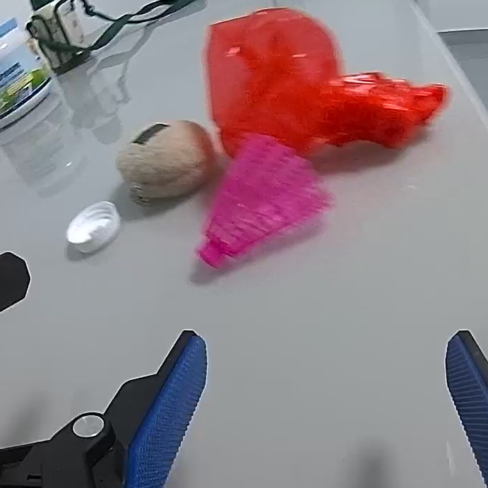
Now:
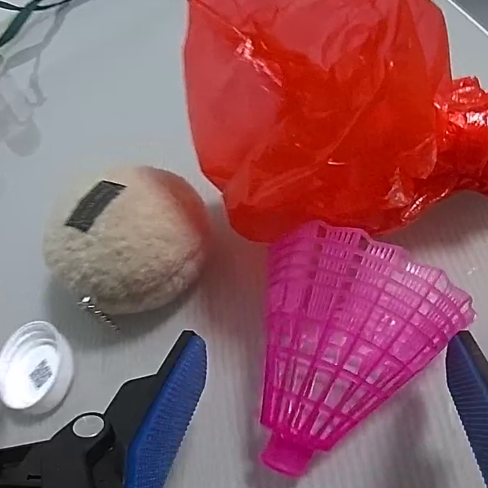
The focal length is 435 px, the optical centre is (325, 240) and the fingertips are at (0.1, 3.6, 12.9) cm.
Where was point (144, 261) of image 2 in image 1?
[171, 161]
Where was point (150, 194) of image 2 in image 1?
[182, 130]
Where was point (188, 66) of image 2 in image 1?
[209, 61]
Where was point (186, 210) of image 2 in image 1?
[201, 142]
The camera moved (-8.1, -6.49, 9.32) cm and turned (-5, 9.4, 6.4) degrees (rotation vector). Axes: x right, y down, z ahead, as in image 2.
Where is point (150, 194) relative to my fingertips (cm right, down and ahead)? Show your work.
In image 1: (182, 130)
Lens distortion: too large to triangulate
Depth ~ 14.9 cm
Right of the camera ~ -6.4 cm
Down from the camera ~ -1.7 cm
From the fingertips = (right, down, depth) - fingertips = (-6.4, -1.7, 14.9) - (0.1, 3.6, 12.9) = (-6.5, -5.3, 2.0) cm
Is that point where the fingertips would close? no
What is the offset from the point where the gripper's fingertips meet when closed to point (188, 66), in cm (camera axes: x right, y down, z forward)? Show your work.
In image 1: (209, 61)
Lens distortion: too large to triangulate
Depth ~ 13.1 cm
Right of the camera ~ -4.6 cm
Down from the camera ~ -5.8 cm
From the fingertips = (right, down, depth) - fingertips = (-4.6, -5.8, 13.1) - (0.1, 3.6, 12.9) = (-4.7, -9.4, 0.2) cm
Is that point where the fingertips would close? no
